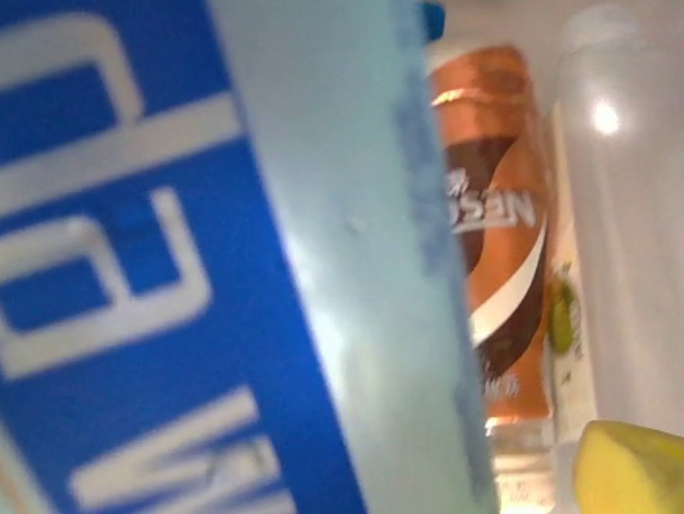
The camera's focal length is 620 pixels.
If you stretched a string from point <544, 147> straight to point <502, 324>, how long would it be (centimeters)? Roughly 6.9 centimeters
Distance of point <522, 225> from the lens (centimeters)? Roughly 20.9 centimeters
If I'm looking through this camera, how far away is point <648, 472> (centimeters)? Roughly 8.3 centimeters
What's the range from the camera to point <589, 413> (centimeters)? Roughly 20.0 centimeters
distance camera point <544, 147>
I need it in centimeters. Roughly 22.9 centimeters
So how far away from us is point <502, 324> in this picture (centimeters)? Roughly 20.7 centimeters
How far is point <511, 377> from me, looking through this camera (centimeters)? Roughly 20.6 centimeters
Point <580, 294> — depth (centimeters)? Roughly 21.2 centimeters
